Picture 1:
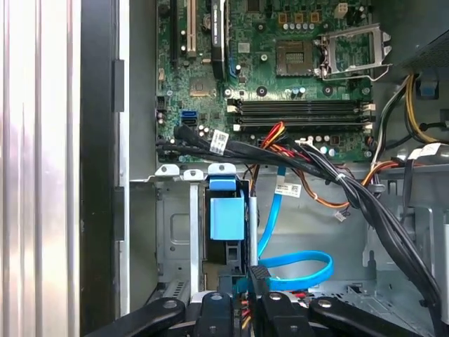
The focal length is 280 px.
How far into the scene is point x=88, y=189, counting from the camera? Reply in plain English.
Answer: Around 15.8 centimetres.
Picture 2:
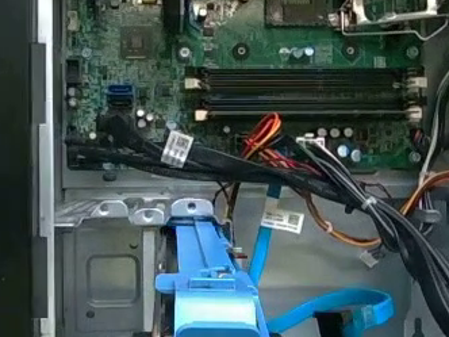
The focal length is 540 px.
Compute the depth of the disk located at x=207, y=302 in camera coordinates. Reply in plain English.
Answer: It's 12.1 centimetres away.
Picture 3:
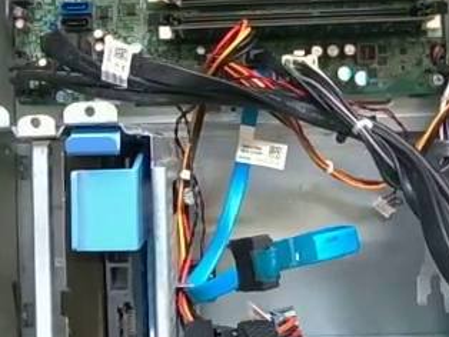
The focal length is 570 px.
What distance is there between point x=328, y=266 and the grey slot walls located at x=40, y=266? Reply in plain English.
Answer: That's roughly 20.0 centimetres.
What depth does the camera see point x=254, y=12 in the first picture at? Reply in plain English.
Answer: The depth is 32.1 centimetres.
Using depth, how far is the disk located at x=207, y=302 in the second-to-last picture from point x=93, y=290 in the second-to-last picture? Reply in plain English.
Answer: I get 26.8 centimetres.
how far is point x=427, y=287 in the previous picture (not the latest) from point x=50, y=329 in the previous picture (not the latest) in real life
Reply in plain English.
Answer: 18.7 centimetres
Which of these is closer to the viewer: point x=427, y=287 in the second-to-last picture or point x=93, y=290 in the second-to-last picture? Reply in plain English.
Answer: Point x=427, y=287 in the second-to-last picture sits closer.
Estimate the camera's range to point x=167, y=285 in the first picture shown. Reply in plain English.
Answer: Roughly 31.9 centimetres.
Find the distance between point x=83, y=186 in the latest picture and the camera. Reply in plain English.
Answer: About 18.0 centimetres from the camera.
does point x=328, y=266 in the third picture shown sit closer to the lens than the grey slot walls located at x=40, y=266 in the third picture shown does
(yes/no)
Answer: No.
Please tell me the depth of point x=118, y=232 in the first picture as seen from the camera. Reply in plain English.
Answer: The depth is 16.2 centimetres.
